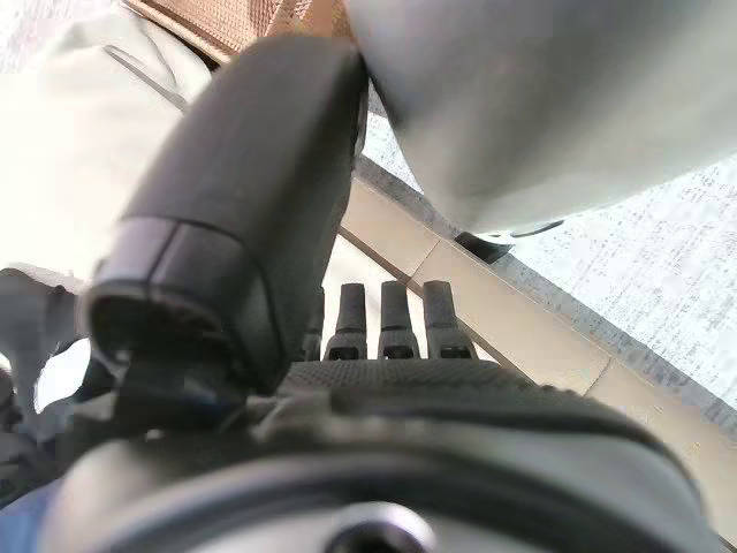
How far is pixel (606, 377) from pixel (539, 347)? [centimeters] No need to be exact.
13cm
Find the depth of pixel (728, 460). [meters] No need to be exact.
0.63m
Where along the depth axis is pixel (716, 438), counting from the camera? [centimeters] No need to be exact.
64cm
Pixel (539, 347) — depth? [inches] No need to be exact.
30in
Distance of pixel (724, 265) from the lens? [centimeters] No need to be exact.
55cm
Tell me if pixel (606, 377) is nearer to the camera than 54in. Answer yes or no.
Yes
